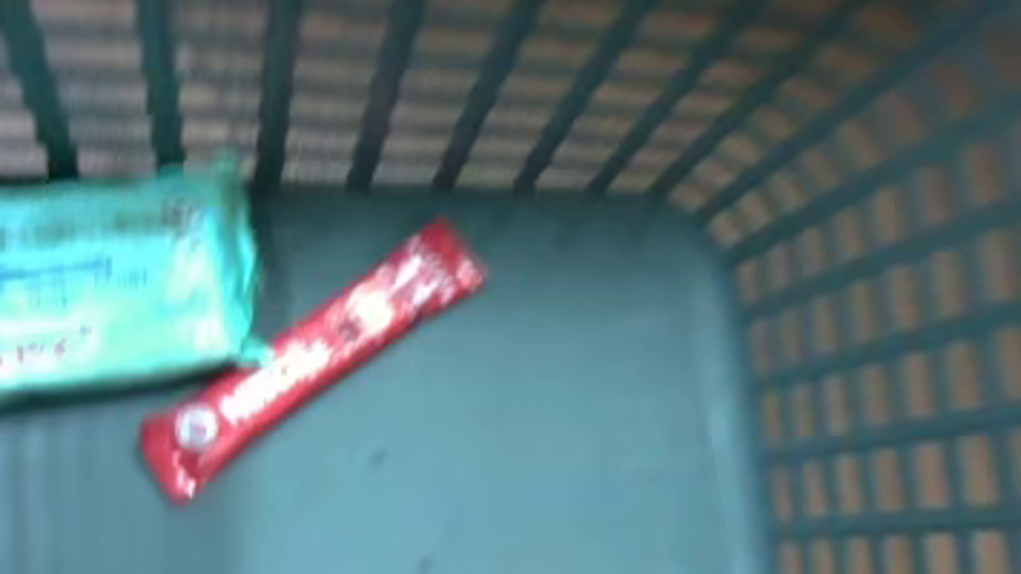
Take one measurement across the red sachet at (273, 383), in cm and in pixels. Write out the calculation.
Actual size ≈ 15.4 cm
Endpoints: (152, 471), (463, 245)
Size in the image = √((463 − 152)² + (471 − 245)²) = 384 px
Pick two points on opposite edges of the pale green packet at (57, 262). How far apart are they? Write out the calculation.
Actual size ≈ 7.0 cm
Endpoints: (43, 189), (83, 385)
Size in the image = √((83 − 43)² + (385 − 189)²) = 200 px
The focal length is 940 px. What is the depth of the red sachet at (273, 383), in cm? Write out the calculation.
Distance from the camera = focal length × actual size / size in the image = 940 × 15.4 / 384 = 37.7 cm
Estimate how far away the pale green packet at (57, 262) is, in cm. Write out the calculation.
Distance from the camera = focal length × actual size / size in the image = 940 × 7.0 / 200 = 32.9 cm
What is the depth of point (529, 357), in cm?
42.0
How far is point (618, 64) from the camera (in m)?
0.326
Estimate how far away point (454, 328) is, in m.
0.409
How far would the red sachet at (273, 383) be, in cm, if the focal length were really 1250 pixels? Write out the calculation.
Distance from the camera = focal length × actual size / size in the image = 1250 × 15.4 / 384 = 50.1 cm
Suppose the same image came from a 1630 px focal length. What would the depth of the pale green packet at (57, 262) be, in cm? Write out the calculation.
Distance from the camera = focal length × actual size / size in the image = 1630 × 7.0 / 200 = 57.0 cm
